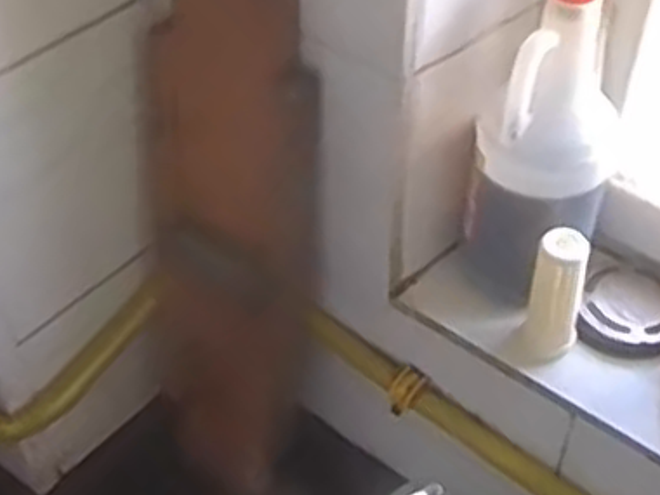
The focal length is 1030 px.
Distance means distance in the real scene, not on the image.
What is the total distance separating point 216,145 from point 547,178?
0.230 meters

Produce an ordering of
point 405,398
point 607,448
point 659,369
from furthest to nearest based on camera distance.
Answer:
point 607,448 > point 405,398 > point 659,369

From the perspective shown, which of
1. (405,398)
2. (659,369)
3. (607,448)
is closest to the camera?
(659,369)

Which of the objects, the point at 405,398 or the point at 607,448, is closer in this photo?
the point at 405,398

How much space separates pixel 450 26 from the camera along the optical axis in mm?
596

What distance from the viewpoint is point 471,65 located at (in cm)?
61.7

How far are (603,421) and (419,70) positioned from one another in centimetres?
24.7

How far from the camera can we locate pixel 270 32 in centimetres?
62.5

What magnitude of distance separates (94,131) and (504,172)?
27.1 cm

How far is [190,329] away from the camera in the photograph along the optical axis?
80.4cm

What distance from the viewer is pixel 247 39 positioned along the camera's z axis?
640 mm

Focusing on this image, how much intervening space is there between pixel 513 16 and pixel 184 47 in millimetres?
210

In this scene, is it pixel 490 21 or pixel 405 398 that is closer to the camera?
pixel 490 21

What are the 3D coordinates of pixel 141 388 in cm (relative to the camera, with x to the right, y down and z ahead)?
(-15.8, 11.9, 88.0)

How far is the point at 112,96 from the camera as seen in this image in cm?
69.0

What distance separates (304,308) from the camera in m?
0.739

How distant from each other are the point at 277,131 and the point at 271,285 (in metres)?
0.129

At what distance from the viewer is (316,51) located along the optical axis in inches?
24.43

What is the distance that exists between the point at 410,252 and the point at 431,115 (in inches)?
4.58

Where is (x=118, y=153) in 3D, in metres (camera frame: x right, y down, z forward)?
(-0.144, -0.064, 0.724)

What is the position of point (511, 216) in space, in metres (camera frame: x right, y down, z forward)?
(0.115, -0.020, 0.647)

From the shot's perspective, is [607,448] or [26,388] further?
[607,448]

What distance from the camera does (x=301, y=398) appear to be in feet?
2.503
